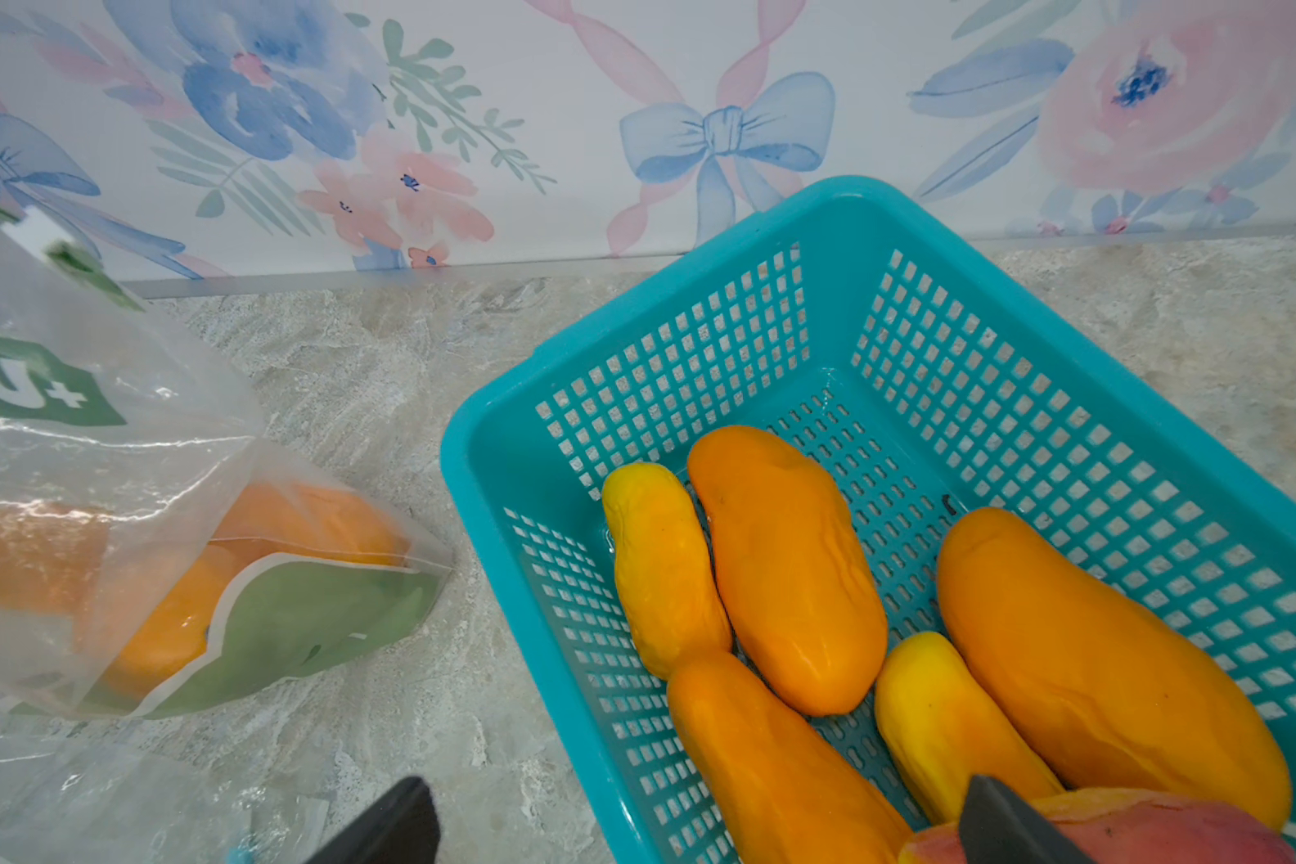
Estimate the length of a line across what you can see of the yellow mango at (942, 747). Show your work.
True span ~ 5.1 cm
Opposite edges: (904, 778), (996, 705)
Apparent span = sqrt((996 - 904)**2 + (778 - 705)**2) = 117 px
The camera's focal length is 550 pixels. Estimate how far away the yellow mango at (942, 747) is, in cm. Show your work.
Distance from the camera = focal length * true span / apparent span = 550 * 5.1 / 117 = 24.0 cm
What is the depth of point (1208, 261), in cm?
37.9
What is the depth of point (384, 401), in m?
0.41
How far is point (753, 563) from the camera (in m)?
0.27
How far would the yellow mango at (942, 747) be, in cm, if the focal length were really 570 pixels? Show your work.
Distance from the camera = focal length * true span / apparent span = 570 * 5.1 / 117 = 24.8 cm
